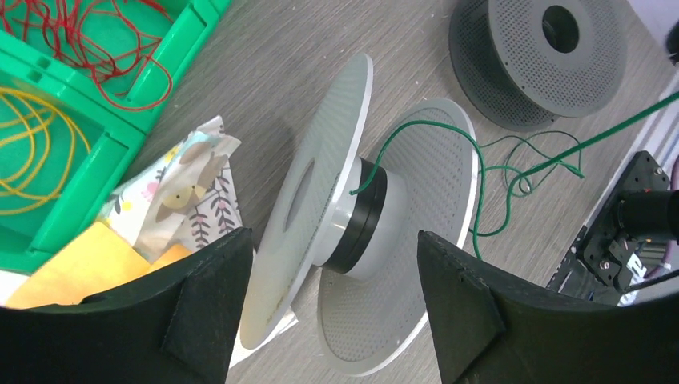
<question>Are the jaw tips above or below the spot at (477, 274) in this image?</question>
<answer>above</answer>
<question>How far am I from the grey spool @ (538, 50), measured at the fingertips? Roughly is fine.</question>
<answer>approximately 35 centimetres</answer>
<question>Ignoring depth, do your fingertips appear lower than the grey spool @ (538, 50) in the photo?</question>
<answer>yes</answer>
